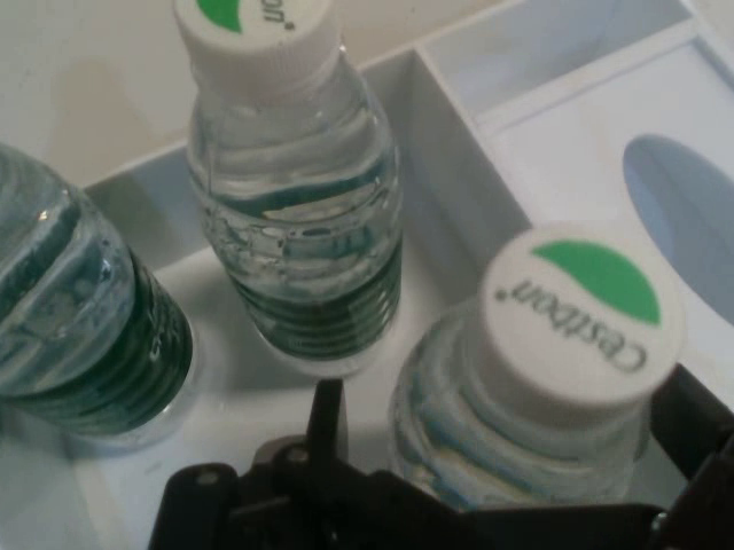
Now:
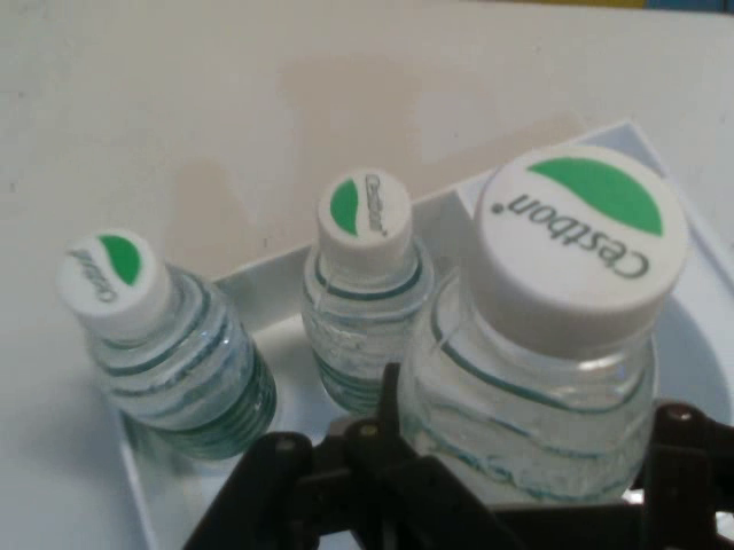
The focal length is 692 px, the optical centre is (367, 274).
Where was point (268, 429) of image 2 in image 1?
[183, 389]
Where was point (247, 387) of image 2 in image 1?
[128, 326]
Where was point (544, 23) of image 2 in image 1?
out of view
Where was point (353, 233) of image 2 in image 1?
[236, 28]
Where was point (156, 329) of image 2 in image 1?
out of view
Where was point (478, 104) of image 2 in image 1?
out of view
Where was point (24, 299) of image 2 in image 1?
out of view
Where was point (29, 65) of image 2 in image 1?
out of view
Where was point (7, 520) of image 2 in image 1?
out of view
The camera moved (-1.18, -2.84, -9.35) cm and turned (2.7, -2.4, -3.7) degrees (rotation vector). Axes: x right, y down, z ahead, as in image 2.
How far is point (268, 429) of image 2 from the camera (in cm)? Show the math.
Same point in image 1: (183, 389)
Lens distortion: small
Corrected for the turn = (183, 389) rotated by (-2.7, 2.4, 3.7) degrees = (204, 410)
Disparity in x = 204 − 268 = -64 px
Pixels from centre = 204 − 367 = -163 px
Depth = (focal length × move right − pixels from centre × move ahead) ÷ disparity = (692 × (-1.18) − (-163) × (-9.35)) ÷ (-64) = (-816.56 − 1524.05) ÷ (-64) = -2340.61 ÷ (-64) = 36.6 cm
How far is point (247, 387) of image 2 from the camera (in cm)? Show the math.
Same point in image 1: (128, 326)
Lens distortion: small
Corrected for the turn = (128, 326) rotated by (-2.7, 2.4, 3.7) degrees = (155, 343)
Disparity in x = 155 − 247 = -92 px
Pixels from centre = 155 − 367 = -212 px
Depth = (focal length × move right − pixels from centre × move ahead) ÷ disparity = (692 × (-1.18) − (-212) × (-9.35)) ÷ (-92) = (-816.56 − 1982.2) ÷ (-92) = -2798.76 ÷ (-92) = 30.4 cm
